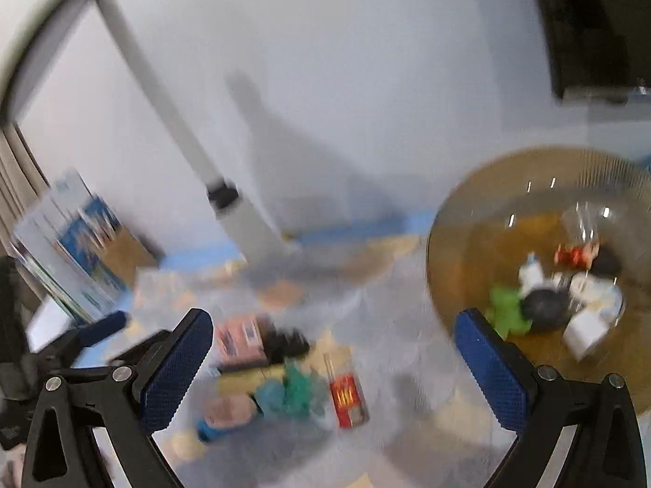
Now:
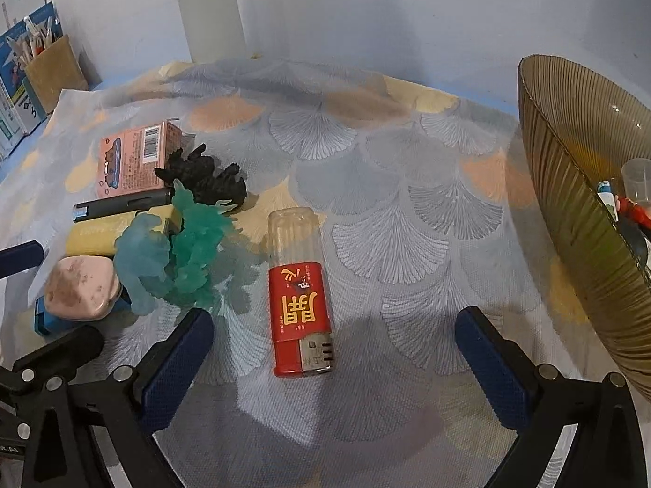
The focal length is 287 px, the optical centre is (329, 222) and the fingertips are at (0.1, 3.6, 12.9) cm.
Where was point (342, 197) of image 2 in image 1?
[360, 333]
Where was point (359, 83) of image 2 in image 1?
[355, 255]
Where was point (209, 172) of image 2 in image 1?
[286, 342]
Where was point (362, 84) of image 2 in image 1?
[356, 255]
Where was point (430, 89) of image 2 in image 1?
[398, 239]
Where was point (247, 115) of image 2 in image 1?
[294, 295]
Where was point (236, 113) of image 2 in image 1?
[287, 295]
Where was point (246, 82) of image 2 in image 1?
[288, 273]
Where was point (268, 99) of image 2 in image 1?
[303, 280]
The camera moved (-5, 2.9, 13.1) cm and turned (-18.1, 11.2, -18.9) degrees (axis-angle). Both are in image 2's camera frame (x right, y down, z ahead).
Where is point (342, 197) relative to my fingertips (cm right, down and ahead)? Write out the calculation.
Match in image 1: (360, 333)
Lens distortion: small
With the camera's turn undone = (360, 333) rotated by (18.1, -11.2, 18.9) degrees = (283, 234)
Shift in x = 283 - 342 = -59 px
Pixels from centre = 283 - 329 = -46 px
Depth = (focal length * move right - pixels from centre * move ahead) / shift = (287 * (-5) - (-46) * 13.1) / (-59) = (-1435 - (-602.6)) / (-59) = -832.4 / (-59) = 14.1 cm
Right of the camera = (x - centre x) * depth / focal length = (342 - 329) * 14.1 / 287 = 0.6 cm
Down from the camera = (y - centre y) * depth / focal length = (197 - 222) * 14.1 / 287 = -1.2 cm
From the fingertips = (right, down, depth) - fingertips = (0.6, -1.2, 14.1) - (0.1, 3.6, 12.9) = (0.5, -4.8, 1.2) cm
Would closing now pinch that exact spot? no
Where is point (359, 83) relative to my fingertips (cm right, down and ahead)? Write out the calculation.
Match in image 1: (355, 255)
Lens distortion: too large to triangulate
Estimated depth ~ 18.5 cm
Right of the camera ~ 2.1 cm
Down from the camera ~ -9.8 cm
From the fingertips = (right, down, depth) - fingertips = (2.1, -9.8, 18.5) - (0.1, 3.6, 12.9) = (2.0, -13.4, 5.6) cm
Would closing now pinch that exact spot? no
